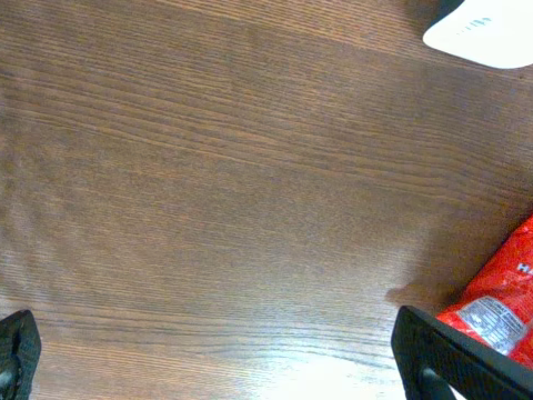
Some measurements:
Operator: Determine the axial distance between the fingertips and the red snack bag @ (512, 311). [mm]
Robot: around 157 millimeters
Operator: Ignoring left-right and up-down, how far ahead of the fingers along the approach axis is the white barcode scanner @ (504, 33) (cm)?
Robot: around 20.3 centimeters
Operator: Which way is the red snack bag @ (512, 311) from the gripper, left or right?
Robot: right
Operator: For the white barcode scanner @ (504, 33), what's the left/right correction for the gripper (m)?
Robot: 0.198 meters to the right
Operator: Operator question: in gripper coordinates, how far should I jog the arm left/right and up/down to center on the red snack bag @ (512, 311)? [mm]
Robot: 246 millimeters to the right / 142 millimeters down
